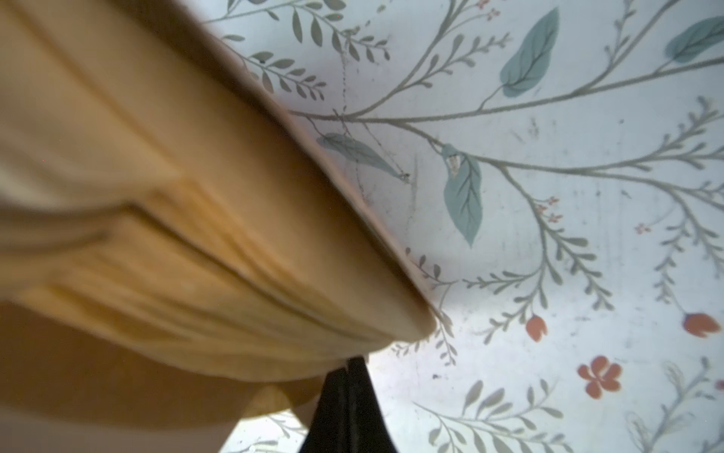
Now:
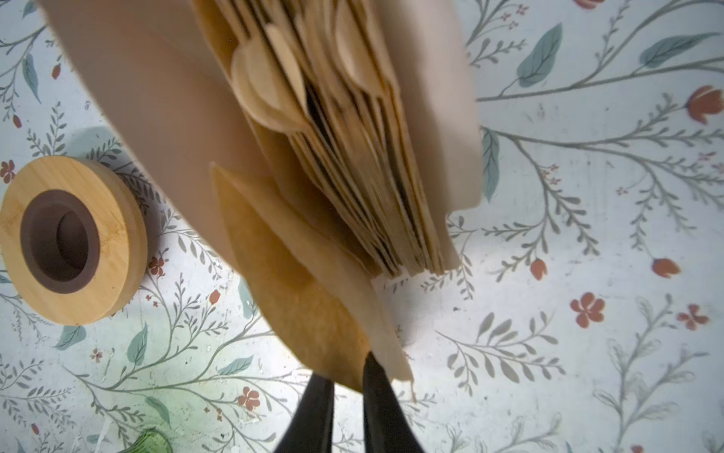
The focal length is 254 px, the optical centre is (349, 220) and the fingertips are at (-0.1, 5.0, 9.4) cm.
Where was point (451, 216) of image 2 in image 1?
[425, 266]
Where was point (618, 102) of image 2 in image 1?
[636, 112]
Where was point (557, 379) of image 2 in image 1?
out of view
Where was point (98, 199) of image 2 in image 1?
out of view
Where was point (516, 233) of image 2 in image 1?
[506, 285]
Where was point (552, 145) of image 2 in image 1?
[550, 171]
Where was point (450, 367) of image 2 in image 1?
[432, 444]
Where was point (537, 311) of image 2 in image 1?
[536, 379]
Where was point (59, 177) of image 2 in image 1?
out of view
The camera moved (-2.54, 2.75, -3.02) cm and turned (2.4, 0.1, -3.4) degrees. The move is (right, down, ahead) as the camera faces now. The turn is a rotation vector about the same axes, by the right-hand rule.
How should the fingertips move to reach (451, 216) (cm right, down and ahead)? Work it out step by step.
Match in image 1: (425, 266)
Lens distortion: small
Corrected for the turn = (425, 266) rotated by (-2.4, -0.1, 3.4) degrees = (422, 282)
Disparity in y = 282 − 216 = 66 px
Pixels from centre = 282 − 220 = 62 px
Depth = (focal length × move down − pixels from centre × move ahead) / disparity = (254 × 2.75 − 62 × (-3.02)) / 66 = (698.5 − (-187.24)) / 66 = 885.74 / 66 = 13.4 cm
Right of the camera = (x − centre x) × depth / focal length = (451 − 349) × 13.4 / 254 = 5.4 cm
Down from the camera = (y − centre y) × depth / focal length = (216 − 220) × 13.4 / 254 = -0.2 cm
From the fingertips = (right, down, depth) − fingertips = (5.4, -0.2, 13.4) − (-0.1, 5.0, 9.4) = (5.5, -5.2, 4.0) cm
Between the fingers? no
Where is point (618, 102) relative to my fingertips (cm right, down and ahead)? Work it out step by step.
Match in image 1: (636, 112)
Lens distortion: small
Corrected for the turn = (636, 112) rotated by (-2.4, -0.1, 3.4) degrees = (636, 141)
Disparity in y = 141 − 102 = 39 px
Pixels from centre = 141 − 220 = -79 px
Depth = (focal length × move down − pixels from centre × move ahead) / disparity = (254 × 2.75 − (-79) × (-3.02)) / 39 = (698.5 − 238.58) / 39 = 459.92 / 39 = 11.8 cm
Right of the camera ≈ 12.5 cm
Down from the camera ≈ -5.1 cm
From the fingertips = (right, down, depth) − fingertips = (12.5, -5.1, 11.8) − (-0.1, 5.0, 9.4) = (12.6, -10.1, 2.4) cm
Between the fingers? no
